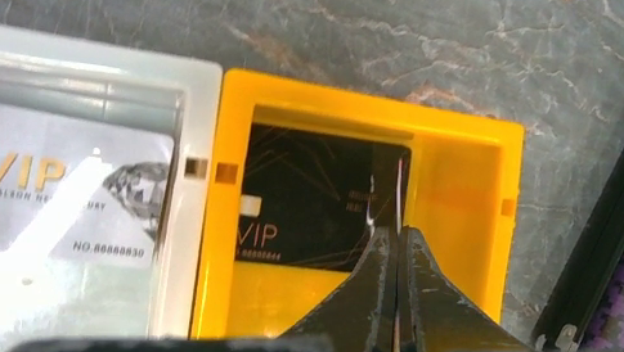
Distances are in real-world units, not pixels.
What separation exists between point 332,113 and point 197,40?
96 millimetres

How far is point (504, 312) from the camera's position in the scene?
0.309m

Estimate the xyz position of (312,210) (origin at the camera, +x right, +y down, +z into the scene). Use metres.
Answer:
(0.001, 0.016, 0.273)

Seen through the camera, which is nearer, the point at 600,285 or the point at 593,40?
the point at 600,285

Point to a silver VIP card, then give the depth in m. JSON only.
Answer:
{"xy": [19, 197], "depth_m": 0.225}

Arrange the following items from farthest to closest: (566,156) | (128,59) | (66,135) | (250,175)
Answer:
(566,156) → (250,175) → (66,135) → (128,59)

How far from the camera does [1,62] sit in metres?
0.178

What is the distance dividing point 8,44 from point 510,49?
0.239m

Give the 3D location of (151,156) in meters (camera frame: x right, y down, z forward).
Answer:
(-0.062, -0.008, 0.235)

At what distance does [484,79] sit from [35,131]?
0.214 meters

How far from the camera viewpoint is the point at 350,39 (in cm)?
28.2

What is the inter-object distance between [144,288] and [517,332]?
0.203 meters

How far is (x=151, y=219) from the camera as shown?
0.235m

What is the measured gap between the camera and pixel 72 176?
0.750ft

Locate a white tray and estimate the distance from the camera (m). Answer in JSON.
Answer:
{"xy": [187, 94], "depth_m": 0.189}

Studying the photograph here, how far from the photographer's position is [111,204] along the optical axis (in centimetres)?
23.2

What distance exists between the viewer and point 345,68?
282 millimetres

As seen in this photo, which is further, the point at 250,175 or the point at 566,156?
the point at 566,156

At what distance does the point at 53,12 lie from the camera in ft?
0.824
